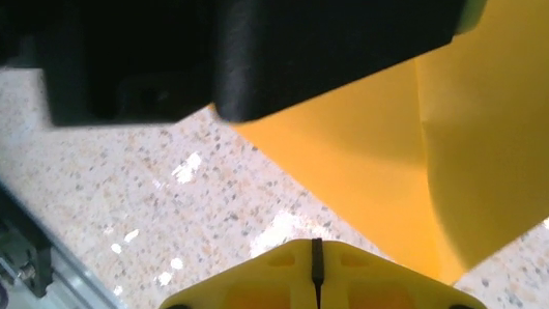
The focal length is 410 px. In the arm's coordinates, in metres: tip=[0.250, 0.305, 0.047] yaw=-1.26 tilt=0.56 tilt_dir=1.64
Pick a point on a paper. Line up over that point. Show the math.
Paper: at (519, 128)
Spot straight below the gripper: (385, 187)
Offset right in the image: about 0.034 m
Offset up in the image: about 0.027 m
Image right, in the arm's axes = (cos(yaw), sin(yaw)) = (cos(-1.26), sin(-1.26)) = (0.306, -0.952)
Image up, in the arm's axes = (-sin(yaw), cos(yaw)) = (0.952, 0.306)
Move = offset right * image right + offset up * image up = 0.034 * (0.306, -0.952) + 0.027 * (0.952, 0.306) = (0.036, -0.024) m
New position = tip + move = (0.250, 0.305) + (0.036, -0.024) = (0.286, 0.281) m
Distance to move = sqrt(0.036^2 + (-0.024)^2) = 0.043 m
Lined up to begin with (within 0.02 m)? 0.043 >= 0.02, so no
